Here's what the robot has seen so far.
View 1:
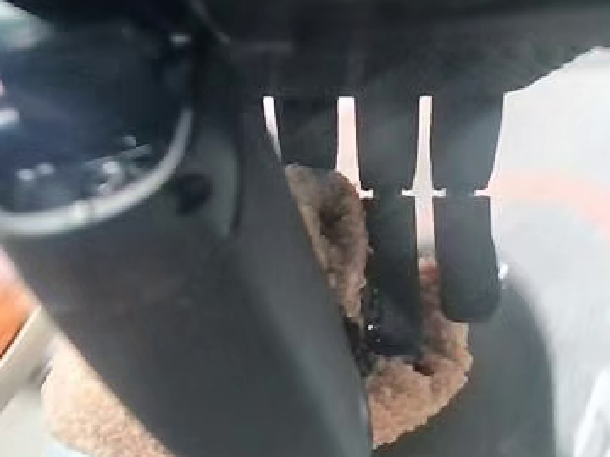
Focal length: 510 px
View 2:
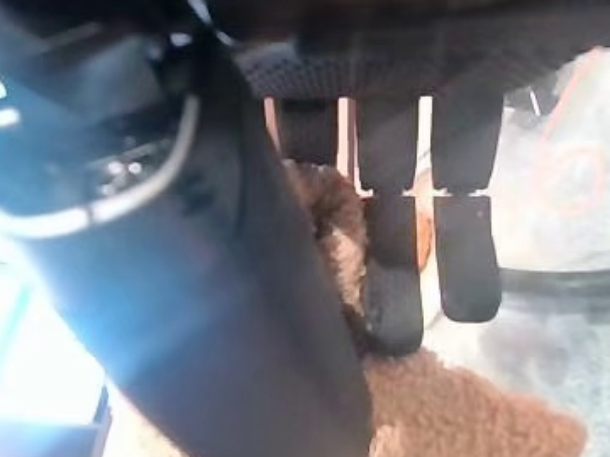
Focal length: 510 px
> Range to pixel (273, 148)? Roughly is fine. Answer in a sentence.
Relative to the camera, pixel (273, 148) sits at a depth of 6 cm.
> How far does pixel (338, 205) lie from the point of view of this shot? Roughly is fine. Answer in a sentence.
In this image, the depth of pixel (338, 205) is roughly 11 cm.
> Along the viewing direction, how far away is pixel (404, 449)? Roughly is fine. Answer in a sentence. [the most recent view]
Pixel (404, 449) sits 11 cm from the camera.
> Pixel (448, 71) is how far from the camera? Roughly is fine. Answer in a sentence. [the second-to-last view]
In camera coordinates, pixel (448, 71) has a depth of 7 cm.
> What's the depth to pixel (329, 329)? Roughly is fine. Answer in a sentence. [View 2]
The scene depth at pixel (329, 329) is 7 cm.
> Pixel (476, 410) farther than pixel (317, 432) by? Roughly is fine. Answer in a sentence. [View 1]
The range offset of pixel (476, 410) beyond pixel (317, 432) is 7 cm.
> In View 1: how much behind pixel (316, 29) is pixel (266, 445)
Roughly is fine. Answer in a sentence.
Depth-wise, pixel (266, 445) exceeds pixel (316, 29) by 3 cm.
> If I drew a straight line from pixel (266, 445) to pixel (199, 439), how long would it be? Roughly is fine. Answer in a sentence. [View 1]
The distance from pixel (266, 445) to pixel (199, 439) is 1 cm.
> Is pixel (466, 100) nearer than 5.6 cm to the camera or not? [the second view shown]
no
